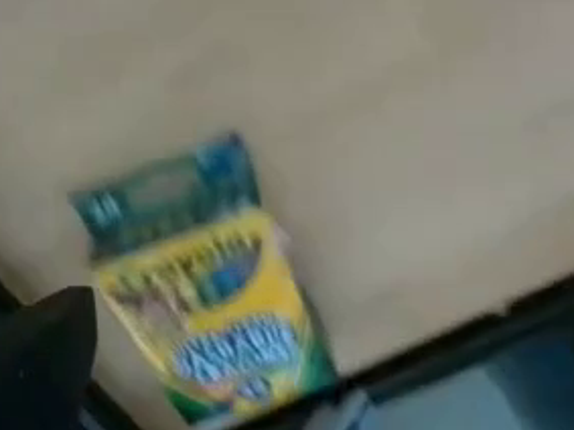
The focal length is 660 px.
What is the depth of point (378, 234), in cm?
29.2
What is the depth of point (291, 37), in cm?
23.9
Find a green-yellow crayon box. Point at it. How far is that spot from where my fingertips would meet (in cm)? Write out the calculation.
Where the fingertips would meet: pixel (328, 320), depth: about 11.0 cm
Green-yellow crayon box: pixel (191, 268), depth: about 25.6 cm
Forward = object depth - fingertip depth = 25.6 - 11.0 = 14.6 cm
Right of the fingertips: about -4.0 cm
Down from the fingertips: about 0.6 cm
Total distance = sqrt(forward^2 + right^2 + down^2) = sqrt(14.6^2 + (-4.0)^2 + 0.6^2) = 15.1 cm
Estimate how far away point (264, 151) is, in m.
0.264
